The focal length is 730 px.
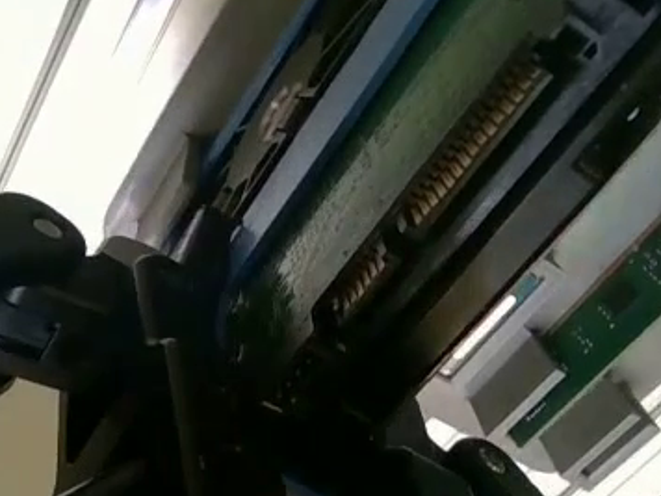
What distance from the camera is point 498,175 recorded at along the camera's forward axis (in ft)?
0.315

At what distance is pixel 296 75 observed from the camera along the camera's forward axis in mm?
164

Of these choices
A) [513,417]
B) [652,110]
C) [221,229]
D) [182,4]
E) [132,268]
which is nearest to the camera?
[652,110]

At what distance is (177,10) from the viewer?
213mm

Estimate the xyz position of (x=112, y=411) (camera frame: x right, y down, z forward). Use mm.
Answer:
(-29, 22, 93)

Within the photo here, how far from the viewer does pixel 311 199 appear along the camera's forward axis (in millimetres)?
124

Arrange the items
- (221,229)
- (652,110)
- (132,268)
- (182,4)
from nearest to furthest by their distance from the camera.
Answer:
(652,110)
(132,268)
(221,229)
(182,4)

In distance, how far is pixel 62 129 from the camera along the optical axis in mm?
223

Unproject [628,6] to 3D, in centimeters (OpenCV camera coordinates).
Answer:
(3.3, -2.7, 8.9)

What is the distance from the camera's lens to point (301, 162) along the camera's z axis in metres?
0.129

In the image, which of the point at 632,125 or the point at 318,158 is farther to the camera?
the point at 318,158

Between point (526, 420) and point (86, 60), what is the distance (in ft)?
0.615

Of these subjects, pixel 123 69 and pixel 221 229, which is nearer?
pixel 221 229

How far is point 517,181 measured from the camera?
3.75 inches

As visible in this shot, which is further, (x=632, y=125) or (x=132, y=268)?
(x=132, y=268)

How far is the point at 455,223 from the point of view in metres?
0.098

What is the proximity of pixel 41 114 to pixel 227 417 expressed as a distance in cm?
16.8

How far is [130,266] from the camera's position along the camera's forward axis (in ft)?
0.369

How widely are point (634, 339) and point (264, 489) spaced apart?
0.201m

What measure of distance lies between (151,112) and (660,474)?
0.837 ft

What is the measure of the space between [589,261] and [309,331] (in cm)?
17.7

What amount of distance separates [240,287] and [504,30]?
0.197 feet

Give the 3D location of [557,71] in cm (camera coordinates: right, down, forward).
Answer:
(2.6, -2.0, 9.2)
